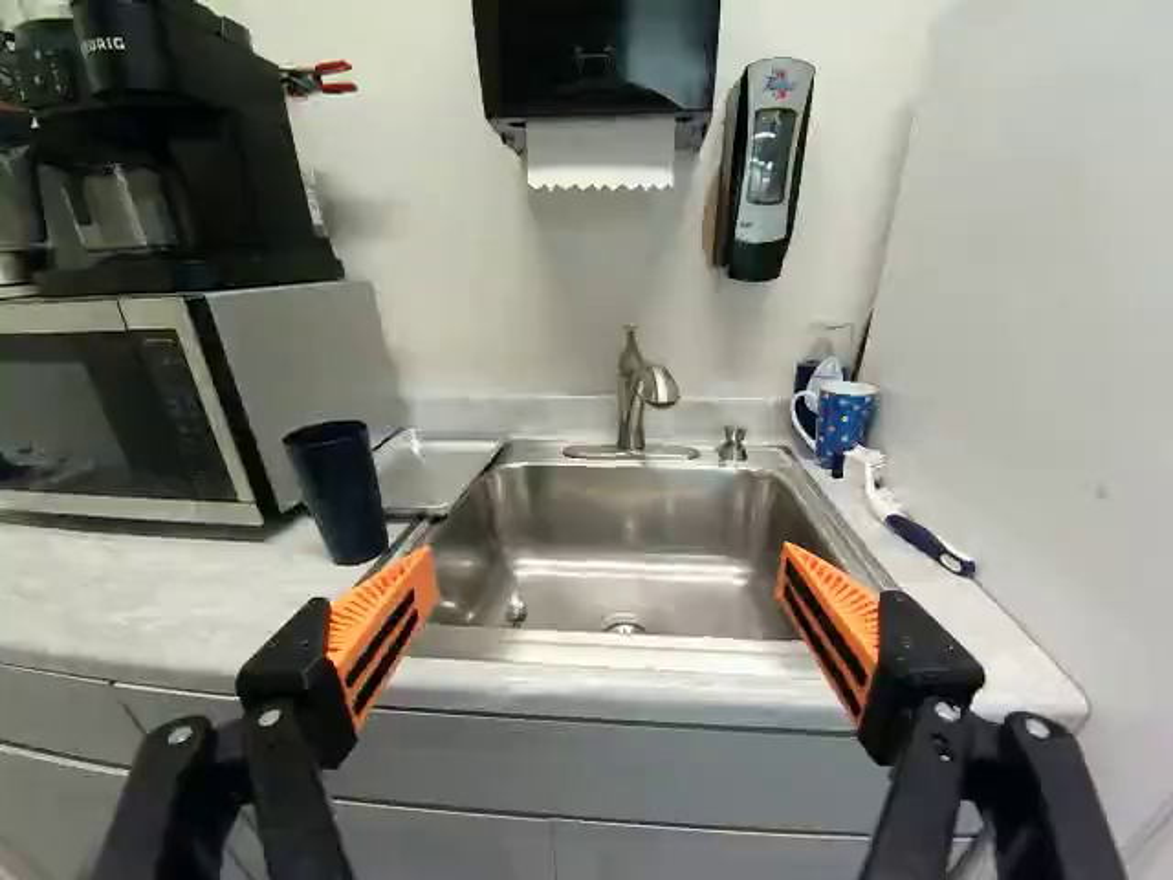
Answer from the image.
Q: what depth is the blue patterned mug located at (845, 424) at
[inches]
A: 28.7 in.
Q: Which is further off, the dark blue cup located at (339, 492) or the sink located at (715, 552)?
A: The sink.
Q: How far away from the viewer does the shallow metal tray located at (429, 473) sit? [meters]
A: 0.781 m.
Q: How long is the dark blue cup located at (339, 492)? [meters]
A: 0.186 m.
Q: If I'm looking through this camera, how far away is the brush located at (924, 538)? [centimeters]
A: 55.1 cm.
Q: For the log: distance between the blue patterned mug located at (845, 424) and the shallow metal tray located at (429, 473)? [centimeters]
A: 72.0 cm.
